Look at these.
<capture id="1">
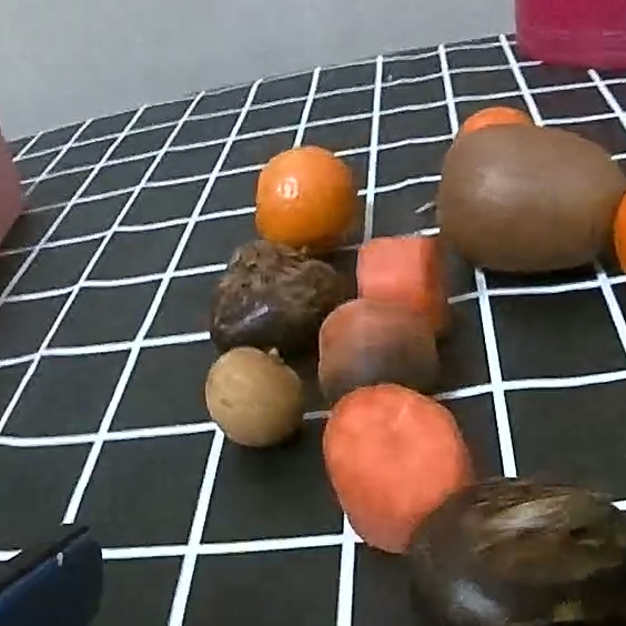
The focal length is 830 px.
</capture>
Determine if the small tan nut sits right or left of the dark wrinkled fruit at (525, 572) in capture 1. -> left
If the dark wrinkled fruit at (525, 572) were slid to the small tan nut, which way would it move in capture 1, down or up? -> up
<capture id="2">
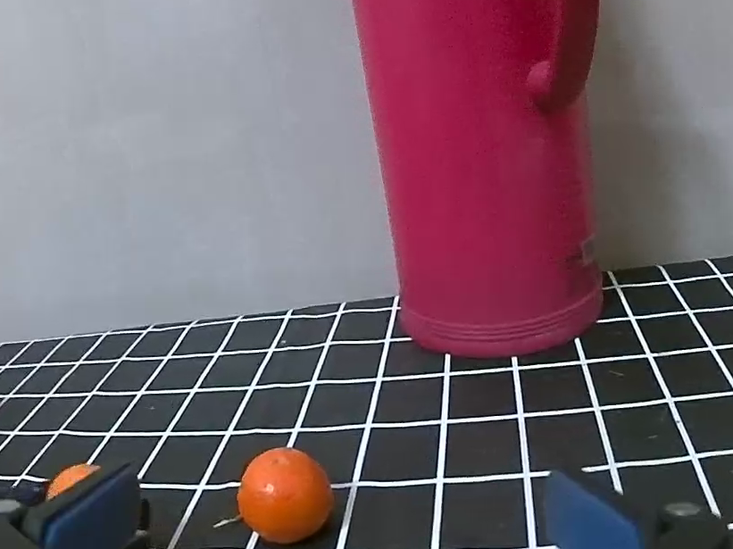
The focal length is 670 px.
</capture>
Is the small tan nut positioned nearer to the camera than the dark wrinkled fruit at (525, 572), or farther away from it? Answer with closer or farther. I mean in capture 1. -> farther
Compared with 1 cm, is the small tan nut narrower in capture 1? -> no
